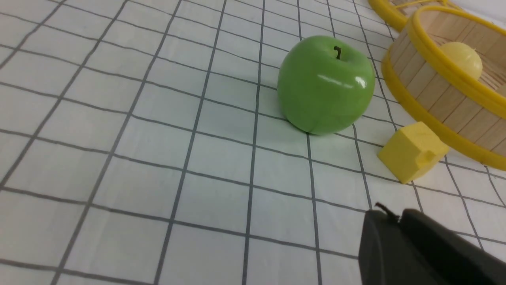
Is the green apple at column 325, row 79 more than 10 cm wide, edge to edge?
a. No
b. Yes
a
depth from camera for the green apple at column 325, row 79
a. 26.5 cm
b. 13.9 cm
c. 96.0 cm
d. 50.4 cm
a
